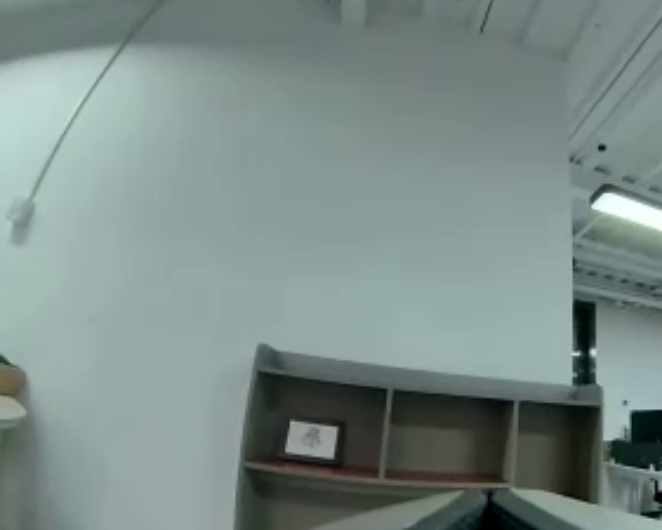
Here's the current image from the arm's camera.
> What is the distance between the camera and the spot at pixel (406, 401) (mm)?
857 mm
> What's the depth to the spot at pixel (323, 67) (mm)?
1338 mm
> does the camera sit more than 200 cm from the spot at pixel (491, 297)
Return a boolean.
False
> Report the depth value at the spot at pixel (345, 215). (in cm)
108.4 cm
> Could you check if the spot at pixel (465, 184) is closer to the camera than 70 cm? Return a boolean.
False
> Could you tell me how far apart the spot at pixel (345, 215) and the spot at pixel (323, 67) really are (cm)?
65.6 cm
